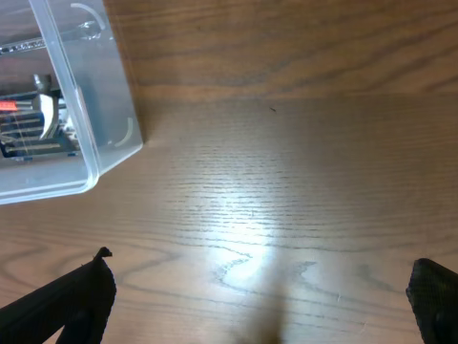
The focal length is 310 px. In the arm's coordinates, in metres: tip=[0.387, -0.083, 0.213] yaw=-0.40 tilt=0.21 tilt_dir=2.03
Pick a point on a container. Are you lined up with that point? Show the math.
Container: pixel (1, 178)
Where the gripper would land: (295, 141)
Gap right in the picture ~ -0.339 m
Gap up in the picture ~ -0.052 m
Picture right, in the arm's axes = (cos(yaw), sin(yaw)) = (cos(-0.40), sin(-0.40)) = (0.921, -0.389)
Picture up, in the arm's axes = (-sin(yaw), cos(yaw)) = (0.389, 0.921)
Move = gap right * picture right + gap up * picture up = -0.339 * (0.921, -0.389) + (-0.052) * (0.389, 0.921) = (-0.332, 0.084) m
Target = tip + move = (0.387, -0.083) + (-0.332, 0.084) = (0.055, 0.001) m
Distance to move = sqrt((-0.332)**2 + 0.084**2) = 0.342 m
Lined up (within 0.02 m)? 0.342 >= 0.02, so no
